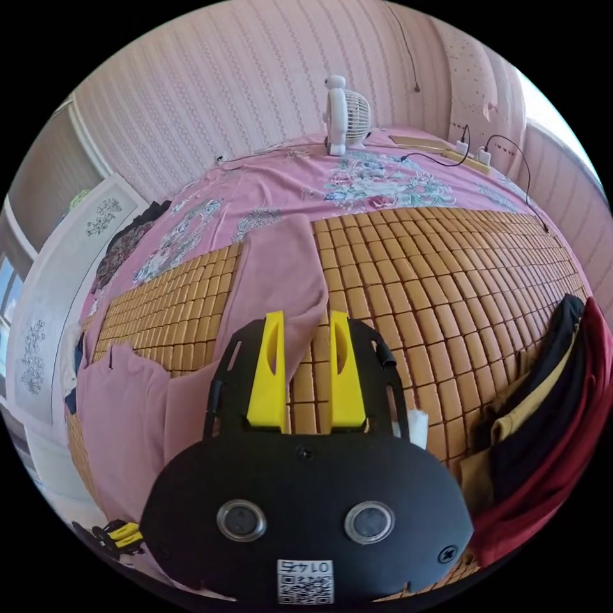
[INFO] point [161, 371] vs point [407, 186] farther: point [407, 186]
[INFO] point [458, 371] or point [174, 321] in front: point [458, 371]
[INFO] direct distance point [343, 205]–point [385, 180]: 6 inches
[INFO] viewer distance to point [385, 180]: 13 inches
[INFO] depth separation point [343, 205] to point [157, 278]: 2 inches
